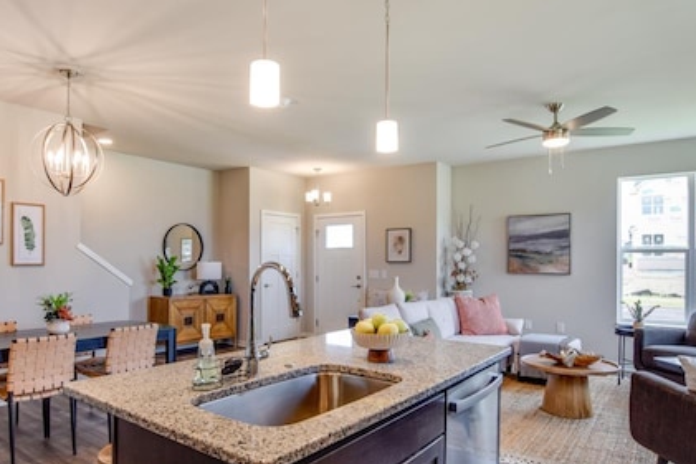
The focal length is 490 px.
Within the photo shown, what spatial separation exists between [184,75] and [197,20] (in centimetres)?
89

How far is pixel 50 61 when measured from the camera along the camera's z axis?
3.38 m

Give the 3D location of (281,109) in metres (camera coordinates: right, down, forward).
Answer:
(-0.64, -1.14, 4.65)

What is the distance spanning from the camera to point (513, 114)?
4.89 m

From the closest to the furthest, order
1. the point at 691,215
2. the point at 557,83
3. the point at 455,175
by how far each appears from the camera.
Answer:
the point at 557,83, the point at 691,215, the point at 455,175

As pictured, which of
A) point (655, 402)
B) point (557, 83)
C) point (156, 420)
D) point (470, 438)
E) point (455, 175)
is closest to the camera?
point (156, 420)

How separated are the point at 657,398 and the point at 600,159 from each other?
429 centimetres

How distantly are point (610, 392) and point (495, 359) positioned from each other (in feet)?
11.2

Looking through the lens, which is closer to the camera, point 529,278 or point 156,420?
point 156,420

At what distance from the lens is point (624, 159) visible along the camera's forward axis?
6299 millimetres

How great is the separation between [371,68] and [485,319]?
3392 mm

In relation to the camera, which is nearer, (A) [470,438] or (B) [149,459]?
(B) [149,459]

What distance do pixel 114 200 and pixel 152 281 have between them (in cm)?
123

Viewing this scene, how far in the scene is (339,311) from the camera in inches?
307

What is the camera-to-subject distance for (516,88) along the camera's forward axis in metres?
4.14

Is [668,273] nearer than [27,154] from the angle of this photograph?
No

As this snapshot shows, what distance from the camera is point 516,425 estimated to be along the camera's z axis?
3.88 m

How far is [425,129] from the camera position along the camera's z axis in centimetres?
537

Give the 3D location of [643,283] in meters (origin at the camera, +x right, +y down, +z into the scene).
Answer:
(3.56, 0.64, 6.22)

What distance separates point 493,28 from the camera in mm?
3127

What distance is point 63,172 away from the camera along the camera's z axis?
12.6 ft

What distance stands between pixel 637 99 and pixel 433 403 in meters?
3.92

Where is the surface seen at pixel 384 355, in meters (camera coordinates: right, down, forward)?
(0.15, 0.53, 2.08)
